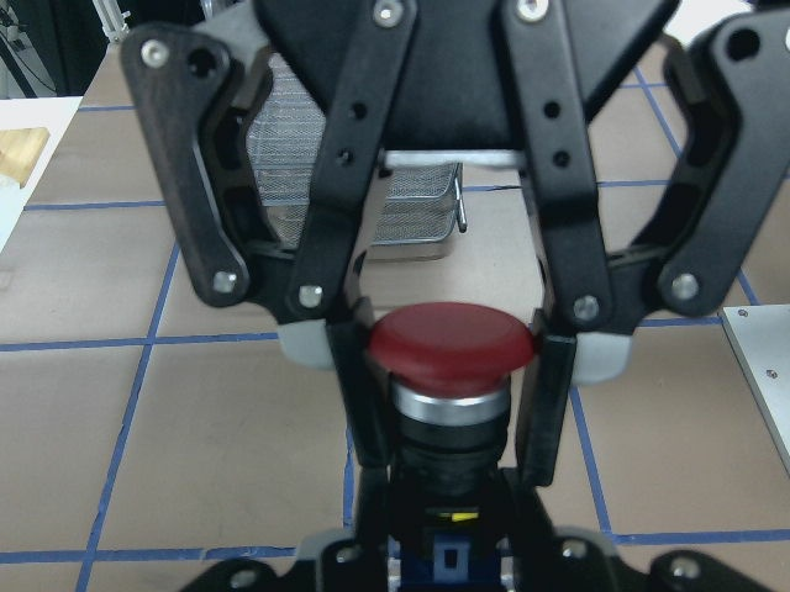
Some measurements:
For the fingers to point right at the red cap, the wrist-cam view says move up.
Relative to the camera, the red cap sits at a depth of twelve centimetres.
